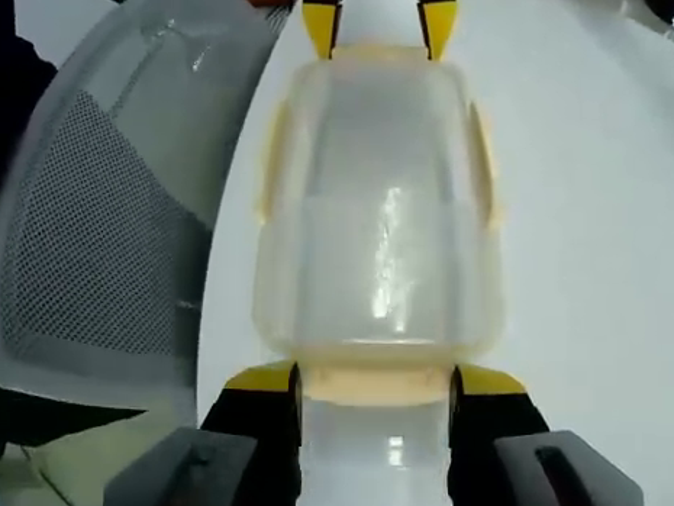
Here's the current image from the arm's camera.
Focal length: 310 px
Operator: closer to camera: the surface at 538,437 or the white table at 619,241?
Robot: the surface at 538,437
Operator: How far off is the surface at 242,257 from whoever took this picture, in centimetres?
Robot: 23.5 centimetres
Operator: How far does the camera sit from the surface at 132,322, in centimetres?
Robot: 19.8 centimetres
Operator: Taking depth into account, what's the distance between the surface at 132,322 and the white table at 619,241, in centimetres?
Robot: 40.6 centimetres
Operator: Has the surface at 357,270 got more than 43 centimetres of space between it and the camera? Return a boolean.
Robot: false
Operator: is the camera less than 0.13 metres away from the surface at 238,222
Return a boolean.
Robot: false
